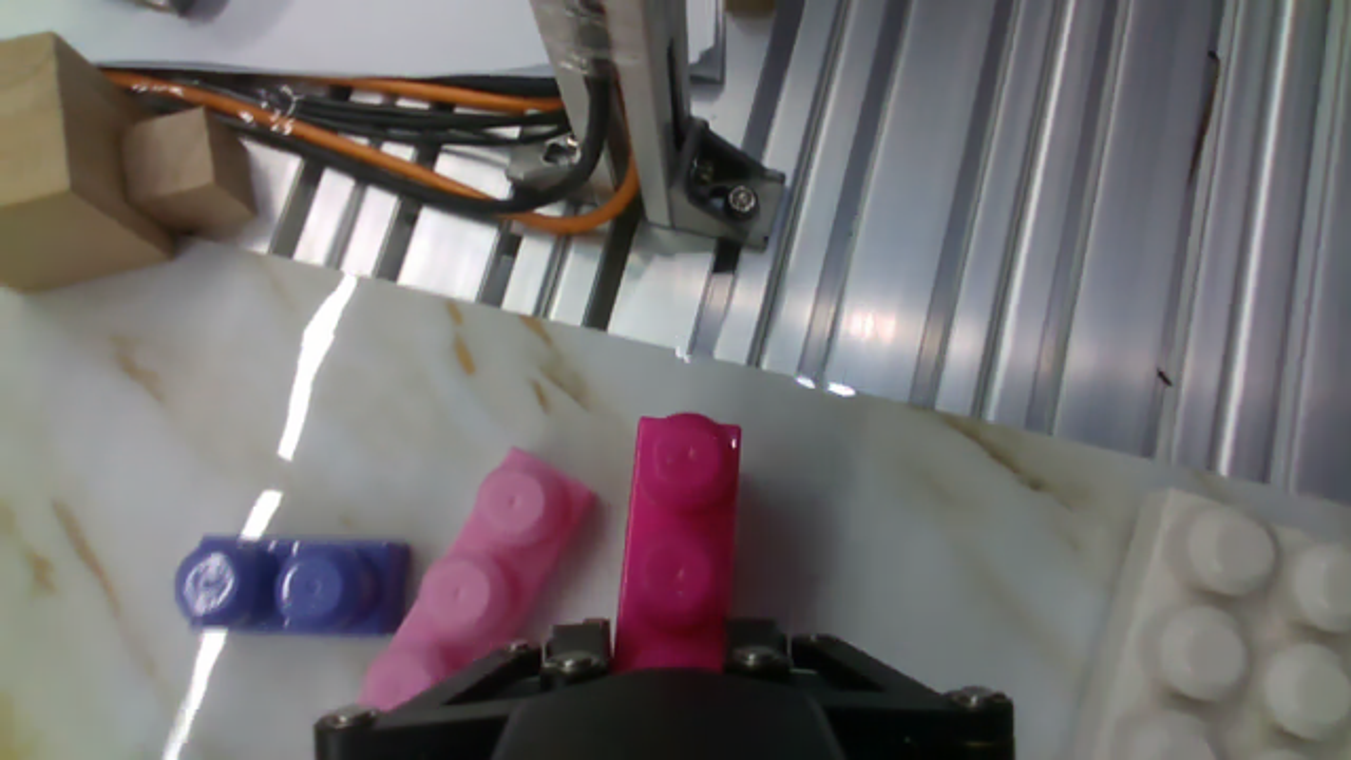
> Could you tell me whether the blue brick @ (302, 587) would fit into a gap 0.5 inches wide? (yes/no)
no
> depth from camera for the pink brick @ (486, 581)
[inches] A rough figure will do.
11 inches
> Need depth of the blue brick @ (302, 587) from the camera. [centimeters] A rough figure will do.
29 centimeters
